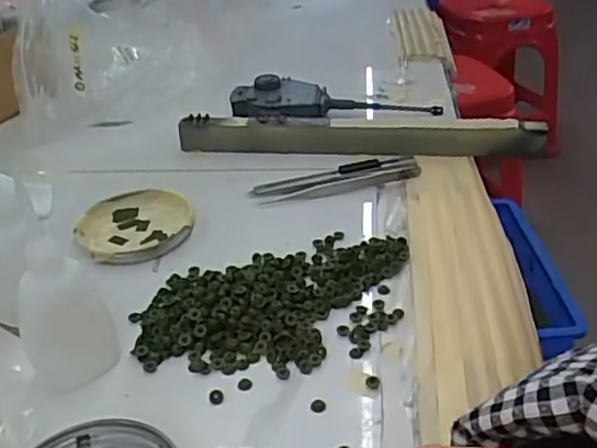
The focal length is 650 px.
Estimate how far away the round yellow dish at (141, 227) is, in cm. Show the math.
Opposite edges: (75, 239), (194, 215)
Actual span ≈ 8.5 cm
Span in pixels = sqrt((194 - 75)^2 + (239 - 215)^2) = 121 px
Distance from the camera = focal length * actual span / span in pixels = 650 * 8.5 / 121 = 45.7 cm
